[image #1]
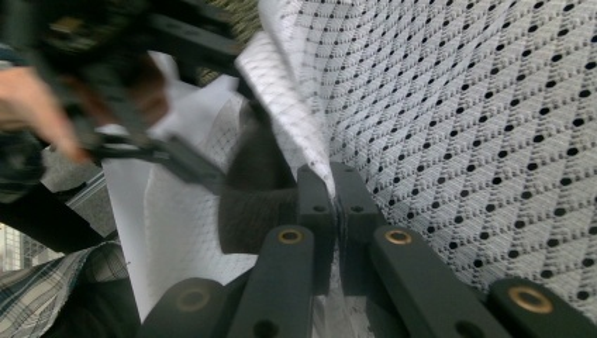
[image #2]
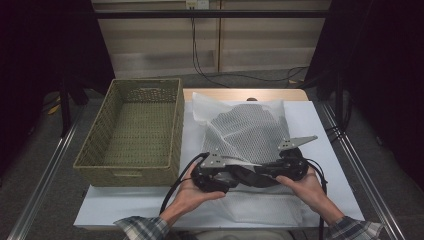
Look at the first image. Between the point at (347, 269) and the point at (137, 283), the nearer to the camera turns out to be the point at (347, 269).
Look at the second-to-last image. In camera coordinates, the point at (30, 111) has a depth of 7 inches.
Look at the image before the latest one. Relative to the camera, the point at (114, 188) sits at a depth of 10 inches.
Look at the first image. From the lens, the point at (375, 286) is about 3 inches away.
